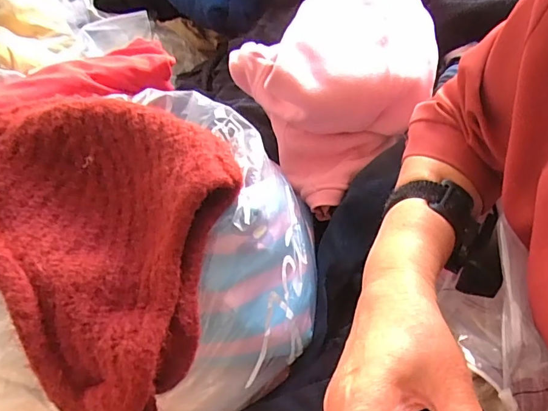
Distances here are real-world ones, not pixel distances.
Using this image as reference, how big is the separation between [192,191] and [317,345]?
0.25 metres

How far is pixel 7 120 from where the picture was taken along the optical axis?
420 millimetres

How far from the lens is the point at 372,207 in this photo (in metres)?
0.53

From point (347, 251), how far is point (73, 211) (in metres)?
0.28

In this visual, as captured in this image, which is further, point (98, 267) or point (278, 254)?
point (278, 254)

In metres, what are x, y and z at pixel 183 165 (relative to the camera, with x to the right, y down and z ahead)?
(-0.068, -0.032, 0.366)

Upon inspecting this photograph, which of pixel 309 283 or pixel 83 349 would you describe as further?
pixel 309 283

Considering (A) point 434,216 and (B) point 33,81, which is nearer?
(A) point 434,216

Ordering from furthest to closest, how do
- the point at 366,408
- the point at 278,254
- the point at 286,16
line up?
the point at 286,16, the point at 278,254, the point at 366,408

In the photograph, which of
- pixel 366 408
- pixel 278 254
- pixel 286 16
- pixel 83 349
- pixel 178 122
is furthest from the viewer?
pixel 286 16

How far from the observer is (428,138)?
344mm

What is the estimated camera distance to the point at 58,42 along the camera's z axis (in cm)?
65.8

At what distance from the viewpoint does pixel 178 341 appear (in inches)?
14.24

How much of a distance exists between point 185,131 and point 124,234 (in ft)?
0.33

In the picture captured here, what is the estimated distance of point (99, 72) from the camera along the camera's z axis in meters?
0.53

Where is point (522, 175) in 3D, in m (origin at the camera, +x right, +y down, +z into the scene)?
(0.160, -0.019, 0.256)

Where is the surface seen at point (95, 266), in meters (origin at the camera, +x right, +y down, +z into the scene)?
(-0.134, 0.047, 0.375)

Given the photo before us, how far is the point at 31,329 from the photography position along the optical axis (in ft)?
1.17

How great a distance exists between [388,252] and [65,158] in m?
0.29

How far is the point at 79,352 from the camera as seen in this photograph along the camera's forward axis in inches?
14.07

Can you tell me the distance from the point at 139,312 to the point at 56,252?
0.08m

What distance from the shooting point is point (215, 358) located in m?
0.45

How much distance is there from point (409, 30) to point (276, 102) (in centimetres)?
19.5
